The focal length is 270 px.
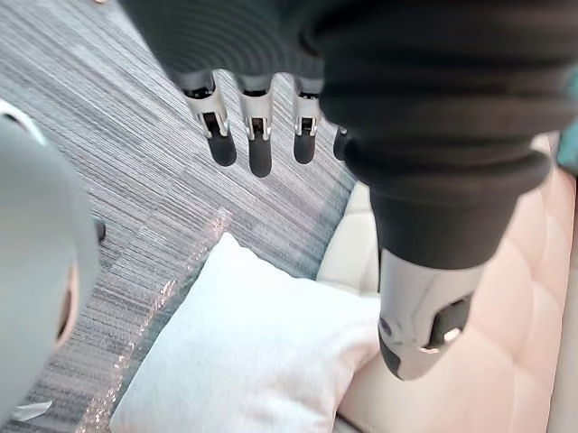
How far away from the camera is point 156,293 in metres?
0.534

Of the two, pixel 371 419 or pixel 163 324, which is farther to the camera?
pixel 163 324

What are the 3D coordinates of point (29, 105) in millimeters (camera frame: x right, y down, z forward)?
(-461, -206, 468)

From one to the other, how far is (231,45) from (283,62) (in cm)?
1.3

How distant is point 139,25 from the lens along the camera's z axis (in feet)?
0.231

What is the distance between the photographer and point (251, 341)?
400mm

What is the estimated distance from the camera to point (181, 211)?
57.8cm

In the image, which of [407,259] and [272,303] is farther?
[272,303]

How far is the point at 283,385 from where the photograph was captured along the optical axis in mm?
353

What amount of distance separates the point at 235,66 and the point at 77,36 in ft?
2.213

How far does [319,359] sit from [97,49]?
0.691 m

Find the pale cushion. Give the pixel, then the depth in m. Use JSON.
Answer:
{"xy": [244, 352], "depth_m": 0.394}

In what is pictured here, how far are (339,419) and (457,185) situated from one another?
0.493m

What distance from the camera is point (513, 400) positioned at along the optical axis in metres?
0.473

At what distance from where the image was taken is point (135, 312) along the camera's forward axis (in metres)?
0.511

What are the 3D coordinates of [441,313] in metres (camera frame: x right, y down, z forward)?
(0.040, 0.025, 0.075)

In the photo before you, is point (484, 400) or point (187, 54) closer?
point (187, 54)

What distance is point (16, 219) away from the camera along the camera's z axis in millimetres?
123
